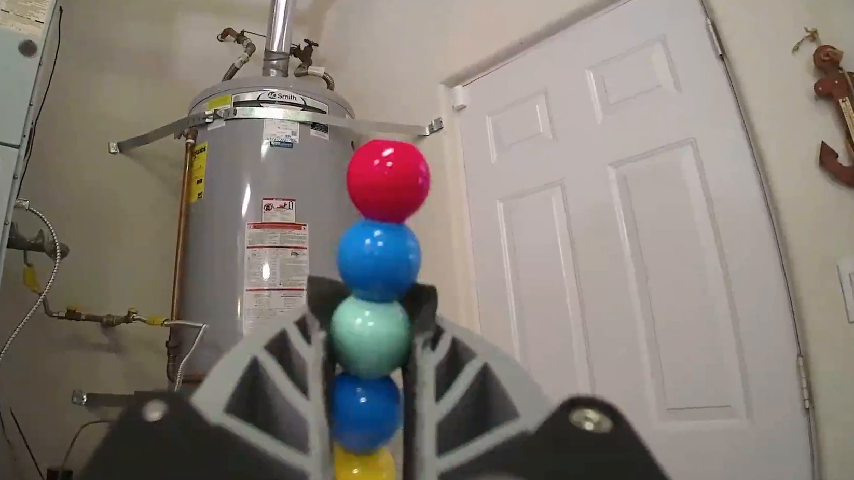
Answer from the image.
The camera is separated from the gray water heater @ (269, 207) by 153.2 cm.
